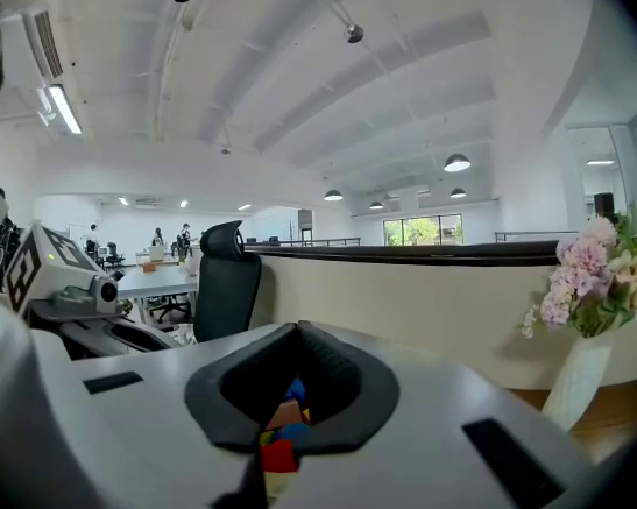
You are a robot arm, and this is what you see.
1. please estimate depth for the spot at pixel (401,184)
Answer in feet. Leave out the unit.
17.4
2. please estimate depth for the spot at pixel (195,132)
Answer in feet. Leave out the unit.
8.6
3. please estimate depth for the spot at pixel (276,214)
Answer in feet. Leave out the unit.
16.9
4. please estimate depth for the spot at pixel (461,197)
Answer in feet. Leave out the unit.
14.5
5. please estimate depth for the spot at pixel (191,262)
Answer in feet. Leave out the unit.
4.5
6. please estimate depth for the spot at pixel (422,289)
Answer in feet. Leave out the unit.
1.2
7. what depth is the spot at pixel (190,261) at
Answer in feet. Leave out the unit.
4.5
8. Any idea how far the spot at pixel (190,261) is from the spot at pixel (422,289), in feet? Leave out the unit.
5.6
